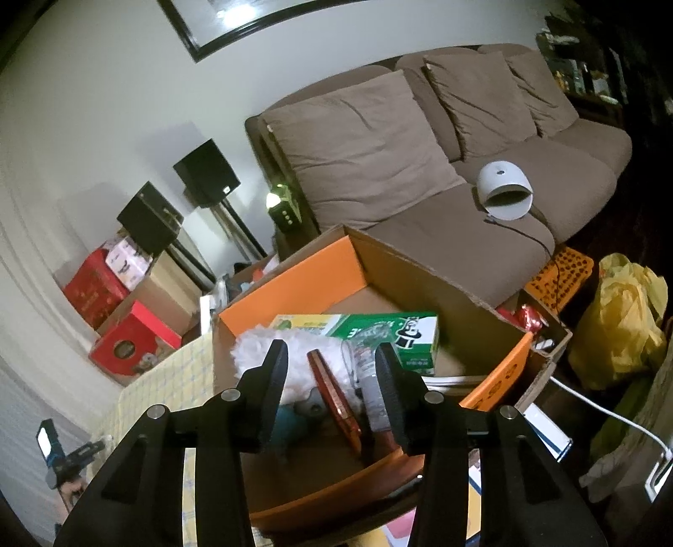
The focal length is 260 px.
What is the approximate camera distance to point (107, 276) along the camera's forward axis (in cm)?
64.6

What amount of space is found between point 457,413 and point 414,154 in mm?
863

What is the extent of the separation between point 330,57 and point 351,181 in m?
0.663

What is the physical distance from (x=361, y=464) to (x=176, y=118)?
1219 mm

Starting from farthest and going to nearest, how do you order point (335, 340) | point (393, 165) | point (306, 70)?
point (306, 70) > point (393, 165) > point (335, 340)

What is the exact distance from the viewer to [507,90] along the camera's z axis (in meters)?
0.711

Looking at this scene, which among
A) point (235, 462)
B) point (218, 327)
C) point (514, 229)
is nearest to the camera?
point (235, 462)

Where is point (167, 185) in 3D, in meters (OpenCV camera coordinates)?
(-0.703, -0.408, 0.912)

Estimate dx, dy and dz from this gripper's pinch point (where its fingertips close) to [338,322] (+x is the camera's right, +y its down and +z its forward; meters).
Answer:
(0.010, 0.015, 0.181)

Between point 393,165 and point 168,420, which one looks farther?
point 393,165

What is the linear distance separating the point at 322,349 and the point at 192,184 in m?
0.827

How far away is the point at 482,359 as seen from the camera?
0.202 m

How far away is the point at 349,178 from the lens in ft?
2.449

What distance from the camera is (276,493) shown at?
18.6 cm

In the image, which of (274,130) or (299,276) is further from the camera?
(274,130)

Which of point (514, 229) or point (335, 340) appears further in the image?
point (514, 229)

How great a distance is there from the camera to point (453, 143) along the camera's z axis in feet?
2.774

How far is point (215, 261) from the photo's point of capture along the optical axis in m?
1.163

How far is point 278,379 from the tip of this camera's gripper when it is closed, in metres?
0.038

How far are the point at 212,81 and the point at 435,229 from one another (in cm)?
102.5

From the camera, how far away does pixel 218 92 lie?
782 mm

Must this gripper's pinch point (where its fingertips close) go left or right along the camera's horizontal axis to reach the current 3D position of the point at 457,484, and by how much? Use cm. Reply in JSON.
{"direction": "right", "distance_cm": 2.8}

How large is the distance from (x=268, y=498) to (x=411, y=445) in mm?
205

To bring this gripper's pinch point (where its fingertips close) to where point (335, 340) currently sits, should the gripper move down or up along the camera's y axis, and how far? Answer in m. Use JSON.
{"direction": "down", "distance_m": 0.023}

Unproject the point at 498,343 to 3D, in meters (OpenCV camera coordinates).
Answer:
(0.136, 0.052, 0.172)

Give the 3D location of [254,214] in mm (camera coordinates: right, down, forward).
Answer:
(-337, -290, 1107)

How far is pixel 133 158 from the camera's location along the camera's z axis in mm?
792
